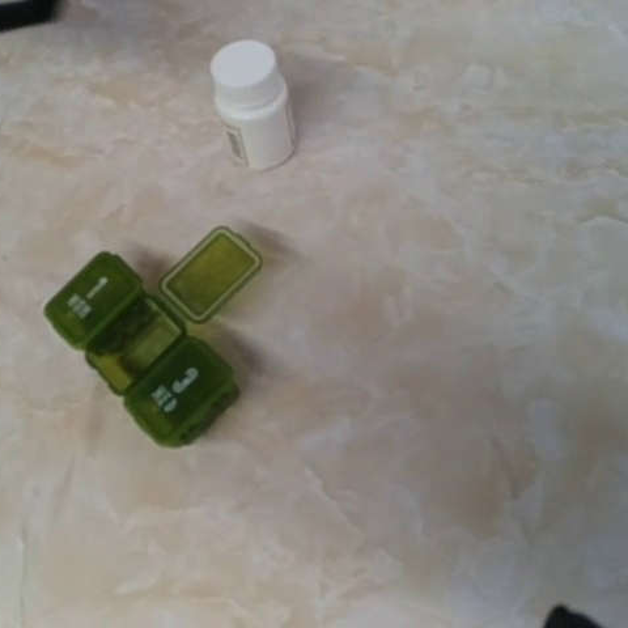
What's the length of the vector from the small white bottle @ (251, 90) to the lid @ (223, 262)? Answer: The distance from the small white bottle @ (251, 90) to the lid @ (223, 262) is 2.9 inches.
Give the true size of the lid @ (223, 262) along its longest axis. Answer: Measured end to end, the lid @ (223, 262) is approximately 1.6 inches.
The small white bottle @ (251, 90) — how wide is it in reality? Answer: Side to side, the width of the small white bottle @ (251, 90) is about 1.3 inches.
